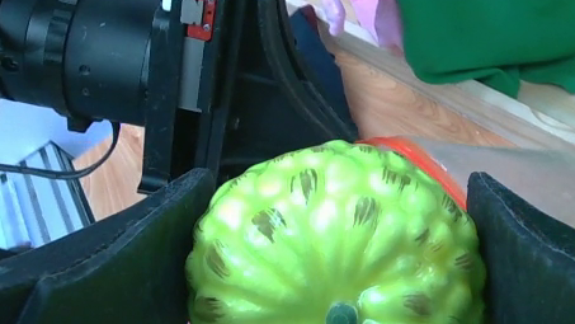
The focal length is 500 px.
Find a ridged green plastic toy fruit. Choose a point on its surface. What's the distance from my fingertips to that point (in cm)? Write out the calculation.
Where the fingertips would meet: pixel (340, 185), depth ≈ 14.9 cm
Ridged green plastic toy fruit: pixel (335, 268), depth ≈ 9.8 cm
Forward = object depth - fingertip depth = 9.8 - 14.9 = -5.1 cm
Right of the fingertips ≈ 0.1 cm
Down from the fingertips ≈ 1.0 cm
Total distance = √(forward² + right² + down²) = √((-5.1)² + 0.1² + 1.0²) = 5.2 cm
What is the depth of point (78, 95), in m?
0.18
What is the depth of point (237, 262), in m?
0.10
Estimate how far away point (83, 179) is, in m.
0.64
